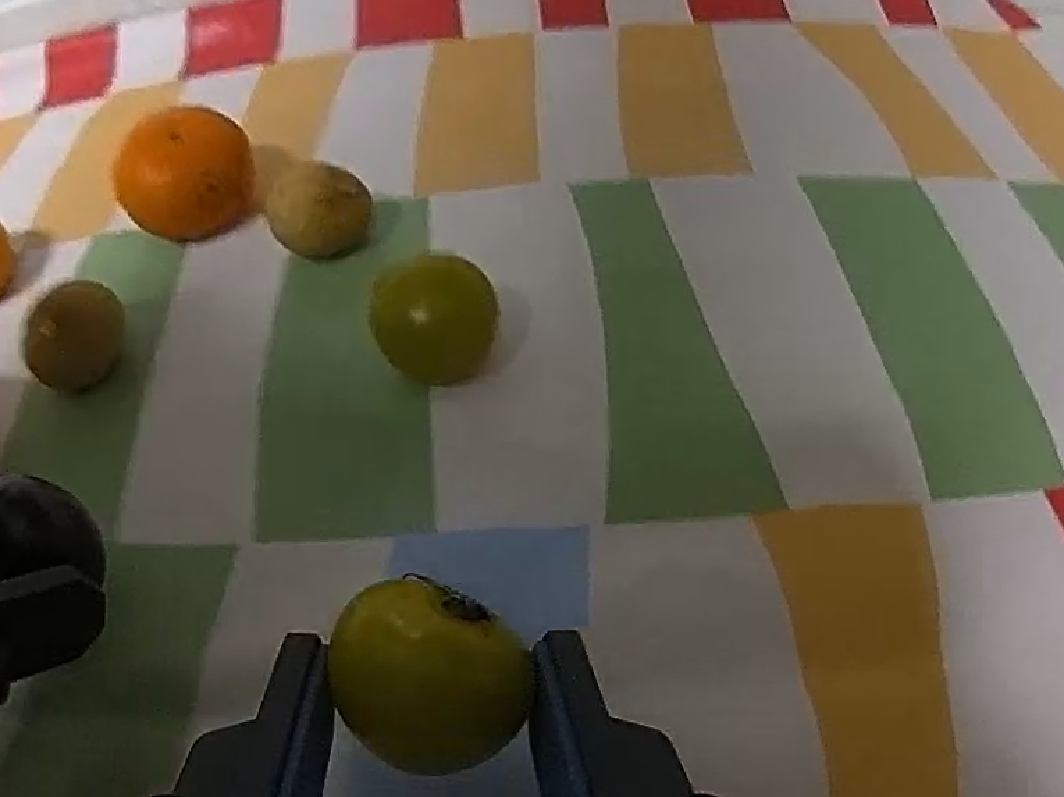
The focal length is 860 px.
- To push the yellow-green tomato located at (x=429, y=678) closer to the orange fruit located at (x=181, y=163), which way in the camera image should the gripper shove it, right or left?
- Left
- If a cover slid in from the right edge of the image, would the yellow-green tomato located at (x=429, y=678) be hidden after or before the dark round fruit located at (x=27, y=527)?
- Before
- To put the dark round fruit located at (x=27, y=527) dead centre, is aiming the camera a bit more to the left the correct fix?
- Yes
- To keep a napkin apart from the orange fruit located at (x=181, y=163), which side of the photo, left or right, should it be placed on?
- Right
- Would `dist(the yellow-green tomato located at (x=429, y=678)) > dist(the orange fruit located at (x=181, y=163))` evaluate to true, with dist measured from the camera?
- No
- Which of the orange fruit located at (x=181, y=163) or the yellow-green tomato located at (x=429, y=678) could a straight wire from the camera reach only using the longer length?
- The orange fruit
